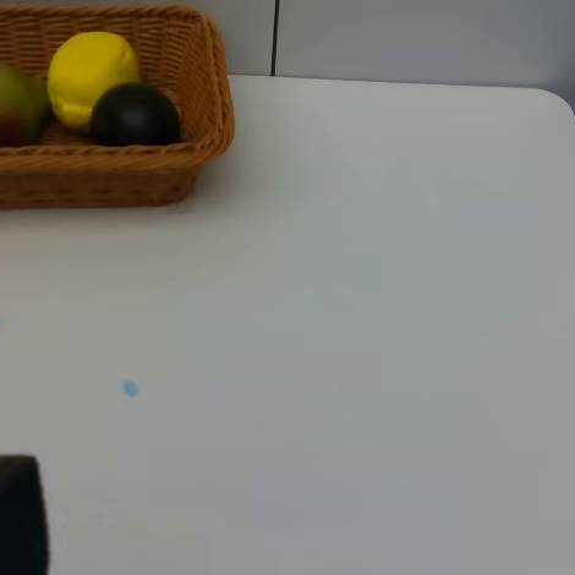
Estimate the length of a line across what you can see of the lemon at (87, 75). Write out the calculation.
Actual size ≈ 7.6 cm
Edges: (53, 108), (125, 39)
Apparent size = √((125 - 53)² + (108 - 39)²) = 100 px
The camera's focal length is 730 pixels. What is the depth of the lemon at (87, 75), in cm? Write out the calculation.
Depth = focal length · actual size / apparent size = 730 · 7.6 / 100 = 55.5 cm
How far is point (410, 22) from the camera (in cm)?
65.0
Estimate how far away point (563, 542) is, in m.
0.400
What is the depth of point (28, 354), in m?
0.455
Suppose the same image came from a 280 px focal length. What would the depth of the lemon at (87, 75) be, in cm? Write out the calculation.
Depth = focal length · actual size / apparent size = 280 · 7.6 / 100 = 21.3 cm
